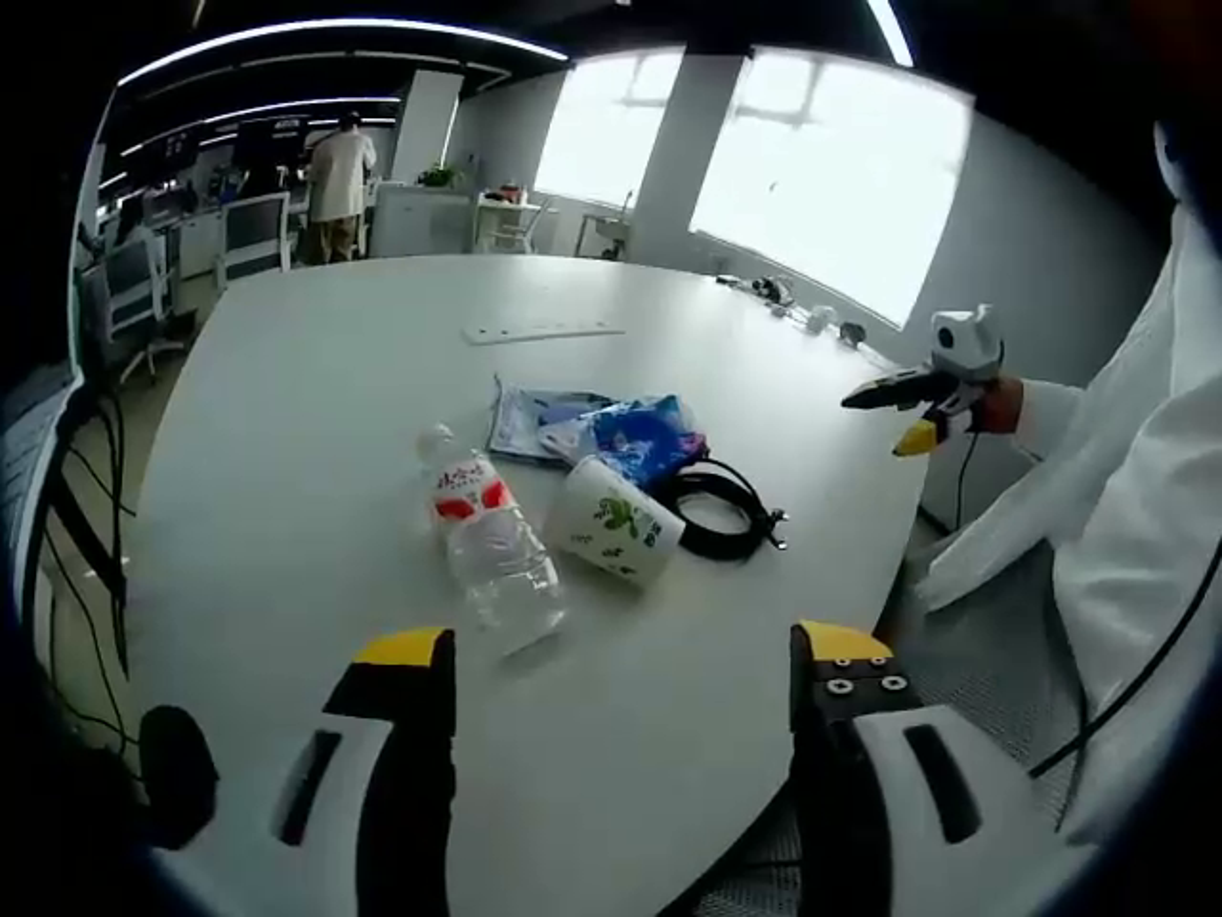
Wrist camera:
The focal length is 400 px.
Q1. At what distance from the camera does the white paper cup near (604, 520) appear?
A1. 9.8 inches.

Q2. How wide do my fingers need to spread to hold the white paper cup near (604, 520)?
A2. 3.2 inches.

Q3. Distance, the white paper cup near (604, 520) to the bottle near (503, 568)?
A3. 2.8 inches.

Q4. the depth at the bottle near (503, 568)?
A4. 8.3 inches.

